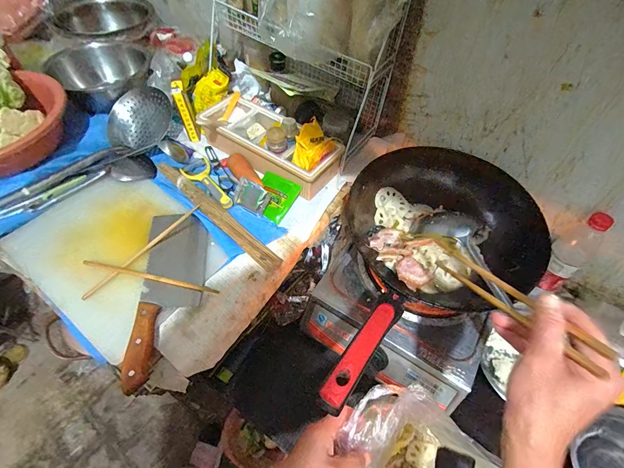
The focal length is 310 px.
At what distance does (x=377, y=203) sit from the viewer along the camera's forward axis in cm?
59.8

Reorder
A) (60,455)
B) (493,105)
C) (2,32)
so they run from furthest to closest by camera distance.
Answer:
1. (60,455)
2. (2,32)
3. (493,105)

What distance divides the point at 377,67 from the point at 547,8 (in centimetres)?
25.3

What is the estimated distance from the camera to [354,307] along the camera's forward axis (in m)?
0.547

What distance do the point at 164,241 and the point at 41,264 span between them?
0.743ft

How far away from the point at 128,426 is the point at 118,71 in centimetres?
118.2

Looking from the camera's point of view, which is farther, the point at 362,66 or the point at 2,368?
the point at 2,368

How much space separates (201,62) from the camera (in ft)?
2.335

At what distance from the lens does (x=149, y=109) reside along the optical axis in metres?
0.731

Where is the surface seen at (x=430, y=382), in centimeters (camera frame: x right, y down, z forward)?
(18.9, 23.7, 49.8)

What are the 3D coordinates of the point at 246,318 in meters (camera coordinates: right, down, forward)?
(-0.110, 0.143, 0.530)

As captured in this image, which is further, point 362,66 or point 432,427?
point 362,66

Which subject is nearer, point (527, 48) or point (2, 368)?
point (527, 48)

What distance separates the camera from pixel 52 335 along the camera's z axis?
1.256 m

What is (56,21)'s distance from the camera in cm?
86.0

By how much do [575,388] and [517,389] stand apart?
37 mm

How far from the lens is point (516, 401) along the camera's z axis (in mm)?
248

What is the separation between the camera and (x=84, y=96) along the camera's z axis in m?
0.660

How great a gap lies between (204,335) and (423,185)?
0.480 m

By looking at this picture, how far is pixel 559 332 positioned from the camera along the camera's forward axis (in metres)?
0.252

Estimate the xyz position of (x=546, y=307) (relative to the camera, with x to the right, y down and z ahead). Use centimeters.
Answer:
(19.9, 6.3, 26.5)

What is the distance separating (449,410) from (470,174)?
1.344ft

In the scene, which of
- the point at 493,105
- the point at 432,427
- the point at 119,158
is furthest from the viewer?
the point at 119,158
